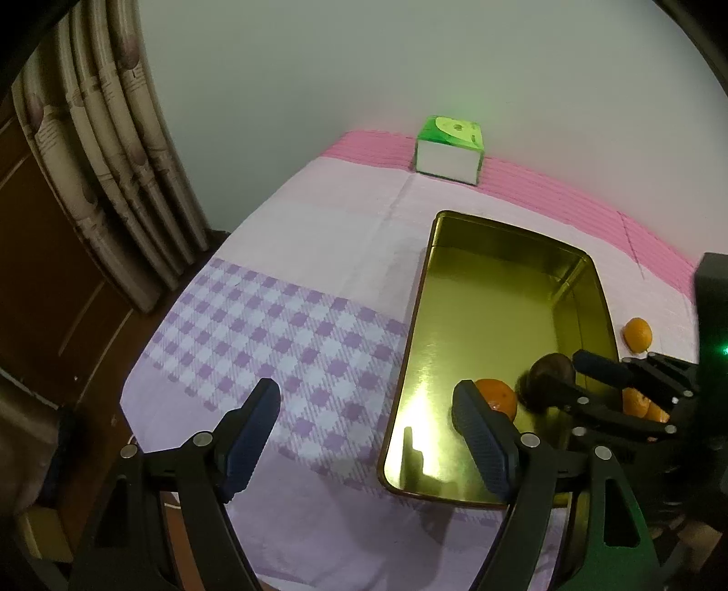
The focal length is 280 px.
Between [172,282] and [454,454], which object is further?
[172,282]

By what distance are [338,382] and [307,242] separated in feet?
0.523

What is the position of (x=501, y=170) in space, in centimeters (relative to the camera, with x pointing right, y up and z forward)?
(23.2, 23.4, 39.5)

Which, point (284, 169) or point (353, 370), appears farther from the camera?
point (284, 169)

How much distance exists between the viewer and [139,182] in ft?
1.984

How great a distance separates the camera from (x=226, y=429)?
0.074 meters

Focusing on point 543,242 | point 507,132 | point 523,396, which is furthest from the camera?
point 507,132

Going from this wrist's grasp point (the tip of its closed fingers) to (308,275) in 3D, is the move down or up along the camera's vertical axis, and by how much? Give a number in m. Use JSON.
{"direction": "up", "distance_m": 0.066}

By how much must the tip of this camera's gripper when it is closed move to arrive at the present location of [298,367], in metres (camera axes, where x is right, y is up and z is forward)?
(-0.052, -0.011, 0.081)

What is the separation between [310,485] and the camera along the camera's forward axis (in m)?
0.161

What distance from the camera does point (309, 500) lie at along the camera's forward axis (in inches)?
6.07

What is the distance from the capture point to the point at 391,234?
295mm

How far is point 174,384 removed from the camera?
19.8 centimetres

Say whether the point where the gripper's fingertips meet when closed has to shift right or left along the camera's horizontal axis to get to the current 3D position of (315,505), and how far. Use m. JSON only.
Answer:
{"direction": "left", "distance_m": 0.034}

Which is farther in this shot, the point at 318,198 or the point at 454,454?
the point at 318,198

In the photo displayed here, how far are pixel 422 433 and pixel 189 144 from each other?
0.964 metres

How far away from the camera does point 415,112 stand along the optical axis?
410 millimetres

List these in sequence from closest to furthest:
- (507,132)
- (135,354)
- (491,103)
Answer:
(491,103), (507,132), (135,354)

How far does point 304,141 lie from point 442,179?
35.9 centimetres

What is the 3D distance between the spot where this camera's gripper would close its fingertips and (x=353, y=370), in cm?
8.0

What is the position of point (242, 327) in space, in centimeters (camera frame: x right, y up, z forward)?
(-10.9, -1.7, 23.2)

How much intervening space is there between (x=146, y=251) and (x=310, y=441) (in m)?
0.926

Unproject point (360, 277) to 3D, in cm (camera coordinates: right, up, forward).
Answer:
(-0.5, 2.8, 26.0)

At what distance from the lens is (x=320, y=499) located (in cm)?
15.5

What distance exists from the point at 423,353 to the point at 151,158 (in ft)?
3.257

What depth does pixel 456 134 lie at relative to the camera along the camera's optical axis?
333mm

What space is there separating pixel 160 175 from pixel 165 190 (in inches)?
2.43
